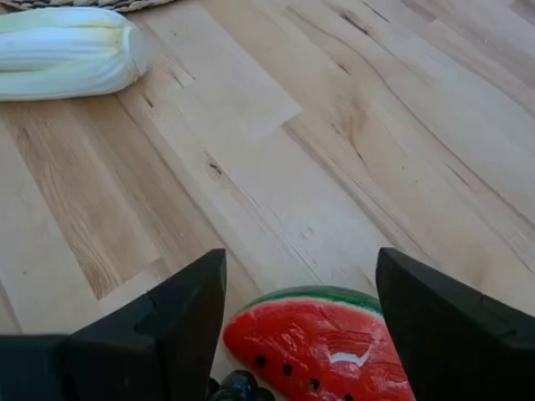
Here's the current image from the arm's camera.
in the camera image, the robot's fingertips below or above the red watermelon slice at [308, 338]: above
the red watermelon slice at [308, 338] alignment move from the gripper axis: right: 0.7 cm / down: 6.3 cm
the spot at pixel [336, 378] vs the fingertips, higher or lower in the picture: lower
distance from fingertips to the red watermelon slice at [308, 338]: 7.5 cm
